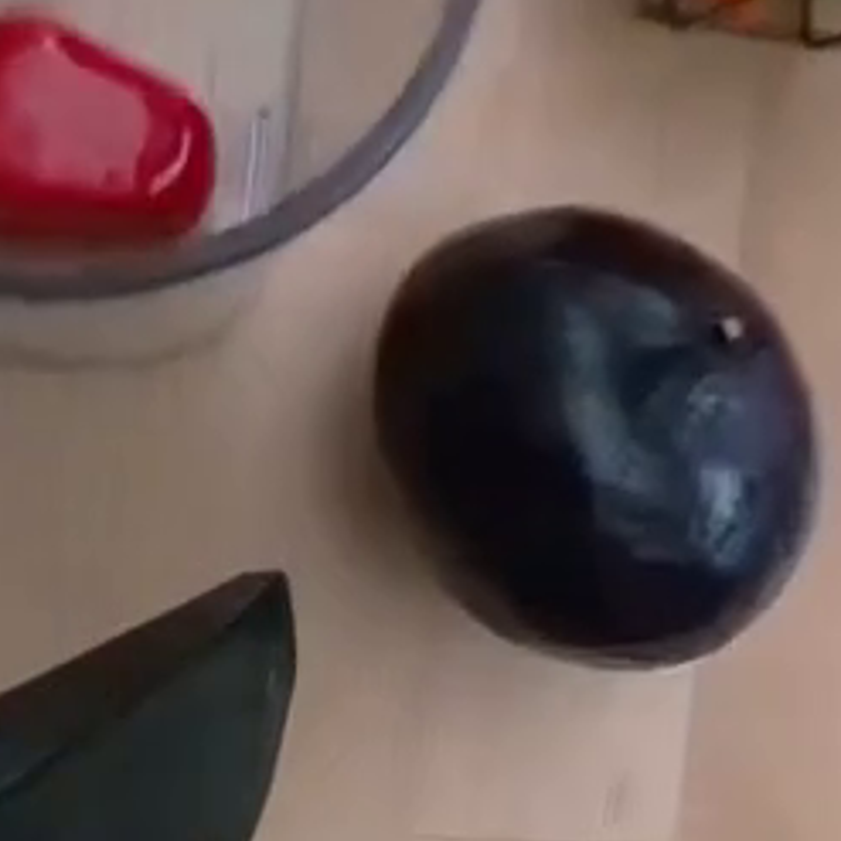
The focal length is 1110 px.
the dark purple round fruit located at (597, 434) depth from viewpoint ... 0.140 m
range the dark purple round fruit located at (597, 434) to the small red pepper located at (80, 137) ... 0.083 m
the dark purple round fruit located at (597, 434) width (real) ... 0.059 m
